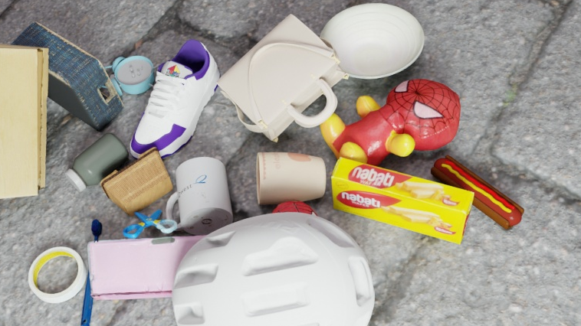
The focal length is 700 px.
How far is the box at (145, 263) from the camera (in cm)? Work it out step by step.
Edges: (87, 244), (204, 236)
Actual span ≈ 18.0 cm
Span in the image = √((204 - 87)² + (244 - 236)²) = 117 px
Depth = focal length × actual span / span in the image = 700 × 18.0 / 117 = 107.7 cm
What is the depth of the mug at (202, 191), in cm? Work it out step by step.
Edges: (198, 157), (198, 235)
Actual span ≈ 12.7 cm
Span in the image = 235 - 157 = 78 px
Depth = focal length × actual span / span in the image = 700 × 12.7 / 78 = 114.0 cm
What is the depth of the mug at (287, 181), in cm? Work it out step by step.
Edges: (256, 178), (326, 178)
Actual span ≈ 11.2 cm
Span in the image = 326 - 256 = 70 px
Depth = focal length × actual span / span in the image = 700 × 11.2 / 70 = 112.0 cm
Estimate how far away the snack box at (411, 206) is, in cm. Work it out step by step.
Edges: (331, 180), (467, 219)
Actual span ≈ 21.2 cm
Span in the image = √((467 - 331)² + (219 - 180)²) = 141 px
Depth = focal length × actual span / span in the image = 700 × 21.2 / 141 = 105.2 cm
